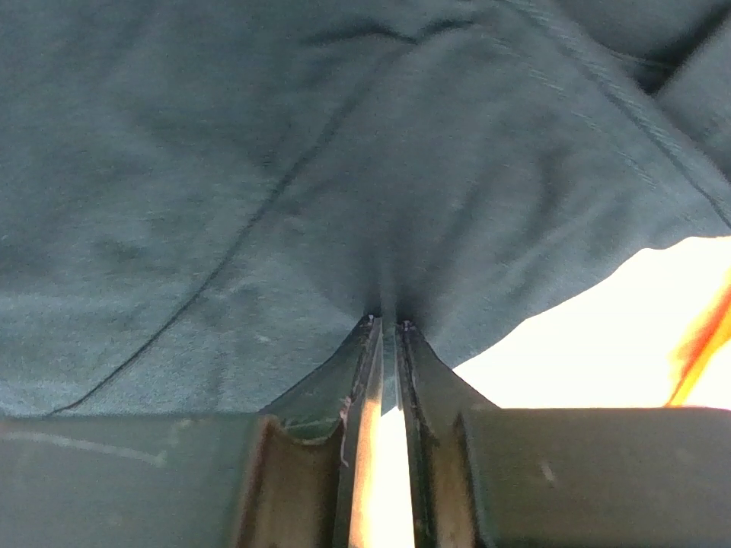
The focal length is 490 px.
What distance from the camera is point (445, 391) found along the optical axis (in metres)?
0.087

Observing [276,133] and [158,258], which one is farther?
[158,258]

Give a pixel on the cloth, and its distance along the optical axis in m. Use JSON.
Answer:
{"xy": [250, 172], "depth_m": 0.134}

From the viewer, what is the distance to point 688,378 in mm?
212

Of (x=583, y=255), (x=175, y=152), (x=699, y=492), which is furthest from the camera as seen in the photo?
(x=583, y=255)

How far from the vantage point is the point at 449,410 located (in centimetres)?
7.8

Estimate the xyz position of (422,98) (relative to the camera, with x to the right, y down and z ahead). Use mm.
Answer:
(14, -44, 122)

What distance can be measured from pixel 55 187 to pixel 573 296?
0.161m

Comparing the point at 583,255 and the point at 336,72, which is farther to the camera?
the point at 583,255

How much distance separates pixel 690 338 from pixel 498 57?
156 millimetres

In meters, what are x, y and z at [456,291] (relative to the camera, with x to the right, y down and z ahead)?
(0.029, 0.006, 0.156)

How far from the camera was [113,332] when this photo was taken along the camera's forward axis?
16.4 centimetres

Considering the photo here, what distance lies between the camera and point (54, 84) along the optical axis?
4.57 inches

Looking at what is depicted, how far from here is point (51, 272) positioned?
5.70 inches

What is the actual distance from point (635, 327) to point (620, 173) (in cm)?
8.7

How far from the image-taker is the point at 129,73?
11.5cm

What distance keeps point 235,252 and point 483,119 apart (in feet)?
0.265

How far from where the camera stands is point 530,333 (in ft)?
0.621
